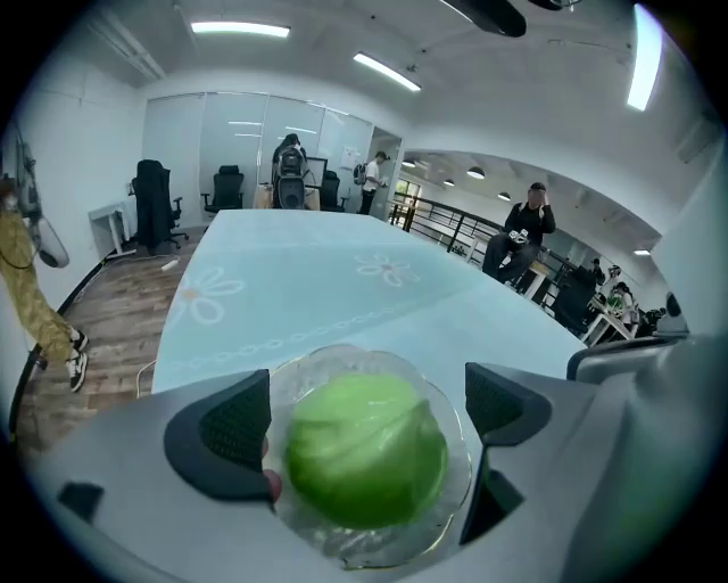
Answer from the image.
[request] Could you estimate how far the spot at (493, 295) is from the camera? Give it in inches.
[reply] 15.9 in.
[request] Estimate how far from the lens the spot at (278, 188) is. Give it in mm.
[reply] 1709 mm.
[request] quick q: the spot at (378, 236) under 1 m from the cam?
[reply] Yes.
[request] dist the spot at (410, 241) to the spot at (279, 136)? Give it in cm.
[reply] 332.9 cm.
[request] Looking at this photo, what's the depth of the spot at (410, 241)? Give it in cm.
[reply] 65.9 cm.
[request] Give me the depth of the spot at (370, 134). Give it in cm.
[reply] 299.8 cm.
